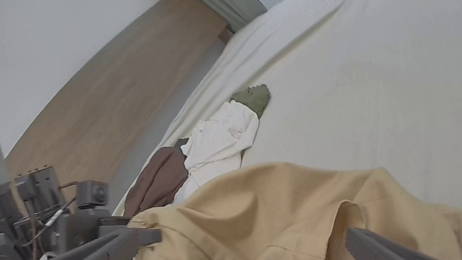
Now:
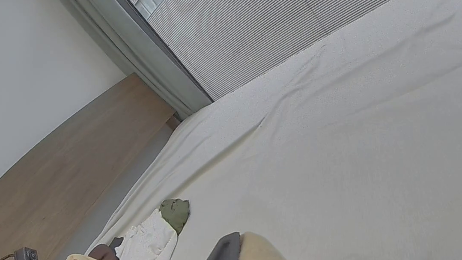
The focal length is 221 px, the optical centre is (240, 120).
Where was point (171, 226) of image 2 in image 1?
[250, 109]
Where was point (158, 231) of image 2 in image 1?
[235, 116]
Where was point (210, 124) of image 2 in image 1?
[273, 24]
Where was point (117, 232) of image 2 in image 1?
[182, 133]
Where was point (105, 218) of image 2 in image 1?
[166, 124]
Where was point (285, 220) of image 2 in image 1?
[408, 72]
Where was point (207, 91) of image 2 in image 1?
[261, 0]
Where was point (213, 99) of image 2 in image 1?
[268, 7]
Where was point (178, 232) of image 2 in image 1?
[259, 115]
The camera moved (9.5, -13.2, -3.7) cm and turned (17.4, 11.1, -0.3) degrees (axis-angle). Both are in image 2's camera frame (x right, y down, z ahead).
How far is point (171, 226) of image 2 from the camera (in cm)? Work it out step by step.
In image 1: (250, 109)
Lens distortion: too large to triangulate
Depth by eye ≈ 47.4 cm
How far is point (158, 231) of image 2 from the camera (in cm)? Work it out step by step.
In image 1: (235, 116)
Lens distortion: too large to triangulate
Depth by eye ≈ 46.0 cm
